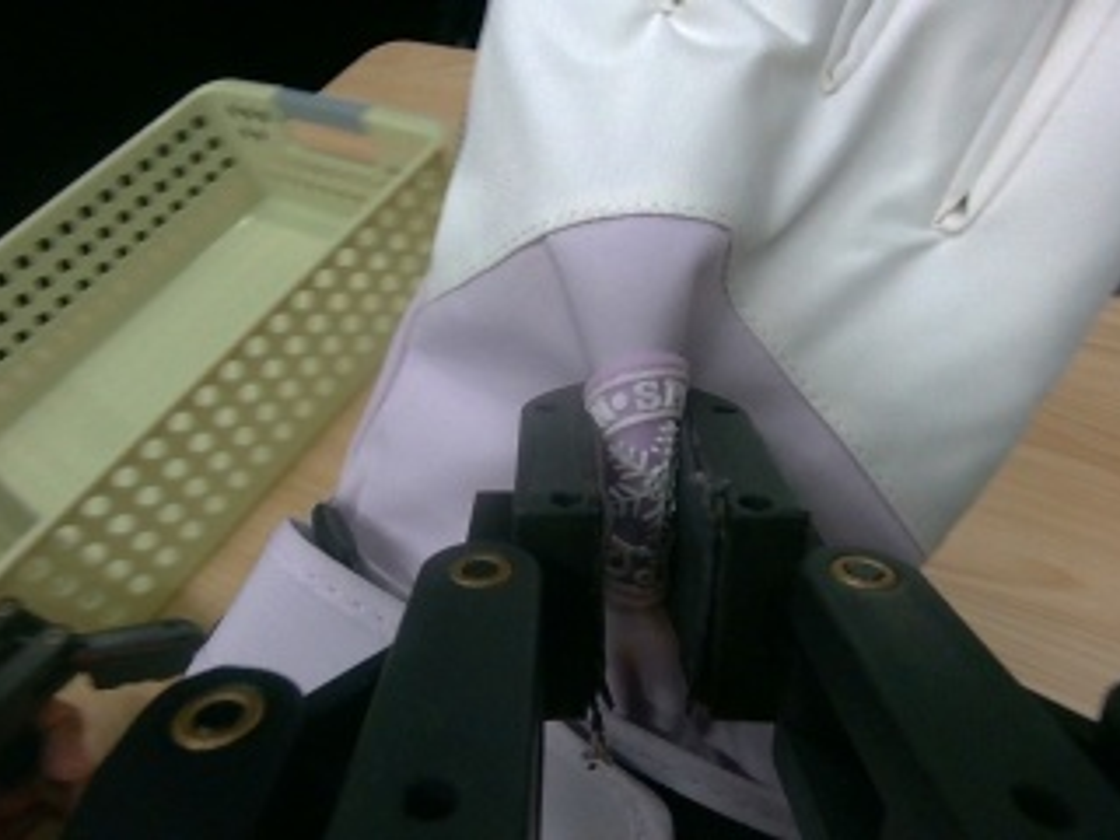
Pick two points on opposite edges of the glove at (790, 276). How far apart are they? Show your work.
Real size ≈ 9.9 cm
Edges: (473, 81), (1027, 423)
Size in the image = √((1027 - 473)² + (423 - 81)²) = 651 px
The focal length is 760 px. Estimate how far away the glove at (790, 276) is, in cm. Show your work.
Distance from the camera = focal length × real size / size in the image = 760 × 9.9 / 651 = 11.6 cm
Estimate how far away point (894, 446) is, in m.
0.115
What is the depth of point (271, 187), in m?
0.508
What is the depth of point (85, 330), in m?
0.456
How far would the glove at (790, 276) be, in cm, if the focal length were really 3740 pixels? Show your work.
Distance from the camera = focal length × real size / size in the image = 3740 × 9.9 / 651 = 56.9 cm
